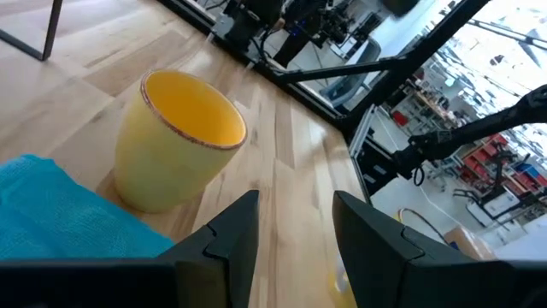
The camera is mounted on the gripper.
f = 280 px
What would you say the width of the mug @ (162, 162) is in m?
Looks like 0.079 metres.
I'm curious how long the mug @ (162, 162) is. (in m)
Probably 0.123 metres.
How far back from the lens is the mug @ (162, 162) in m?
Estimated at 0.195 metres.
